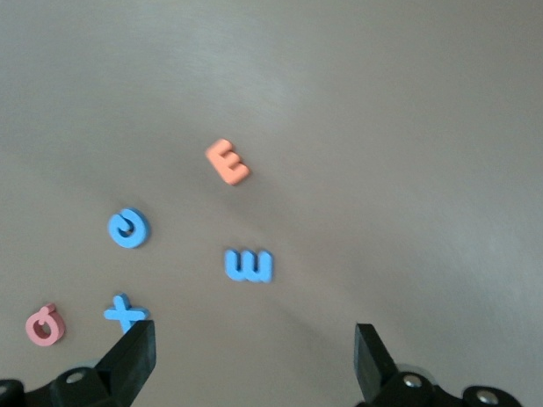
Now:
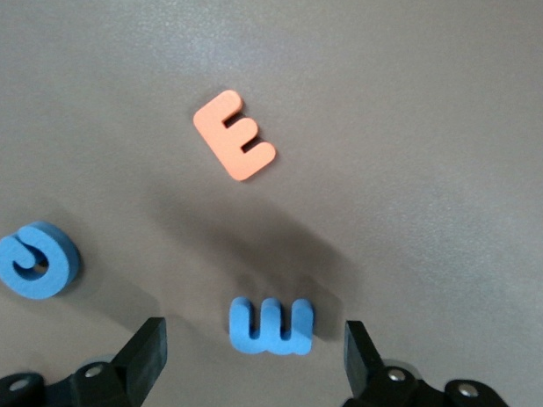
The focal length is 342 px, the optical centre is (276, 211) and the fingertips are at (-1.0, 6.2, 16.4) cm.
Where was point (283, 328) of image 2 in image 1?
[255, 266]
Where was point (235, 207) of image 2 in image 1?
[226, 198]
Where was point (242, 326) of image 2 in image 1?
[233, 264]
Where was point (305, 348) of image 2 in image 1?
[268, 278]
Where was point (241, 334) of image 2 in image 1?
[232, 269]
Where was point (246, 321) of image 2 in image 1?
[235, 262]
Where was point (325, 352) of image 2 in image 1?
[280, 281]
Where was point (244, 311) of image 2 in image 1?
[234, 256]
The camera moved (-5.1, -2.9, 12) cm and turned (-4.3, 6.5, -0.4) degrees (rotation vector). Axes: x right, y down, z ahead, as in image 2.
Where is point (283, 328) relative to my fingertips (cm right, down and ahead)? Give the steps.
In image 1: (255, 266)
Lens distortion: small
With the camera's turn undone = (255, 266) rotated by (4.3, -6.5, 0.4) degrees = (216, 240)
Disparity in y = 240 − 328 = -88 px
Pixels from centre = 240 − 211 = 29 px
Depth = (focal length × move down − pixels from centre × move ahead) / disparity = (342 × (-2.9) − 29 × 12) / (-88) = (-991.8 − 348) / (-88) = -1339.8 / (-88) = 15.2 cm
Right of the camera = (x − centre x) × depth / focal length = (283 − 276) × 15.2 / 342 = 0.3 cm
Down from the camera = (y − centre y) × depth / focal length = (328 − 211) × 15.2 / 342 = 5.2 cm
From the fingertips = (right, down, depth) − fingertips = (0.3, 5.2, 15.2) − (-1.0, 6.2, 16.4) = (1.3, -1.0, -1.2) cm
Between the fingers? maybe
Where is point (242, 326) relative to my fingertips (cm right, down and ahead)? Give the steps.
In image 1: (233, 264)
Lens distortion: small
With the camera's turn undone = (233, 264) rotated by (4.3, -6.5, 0.4) degrees = (193, 238)
Disparity in y = 238 − 326 = -88 px
Pixels from centre = 238 − 211 = 27 px
Depth = (focal length × move down − pixels from centre × move ahead) / disparity = (342 × (-2.9) − 27 × 12) / (-88) = (-991.8 − 324) / (-88) = -1315.8 / (-88) = 15.0 cm
Right of the camera = (x − centre x) × depth / focal length = (242 − 276) × 15.0 / 342 = -1.5 cm
Down from the camera = (y − centre y) × depth / focal length = (326 − 211) × 15.0 / 342 = 5.0 cm
From the fingertips = (right, down, depth) − fingertips = (-1.5, 5.0, 15.0) − (-1.0, 6.2, 16.4) = (-0.5, -1.2, -1.4) cm
Between the fingers? maybe
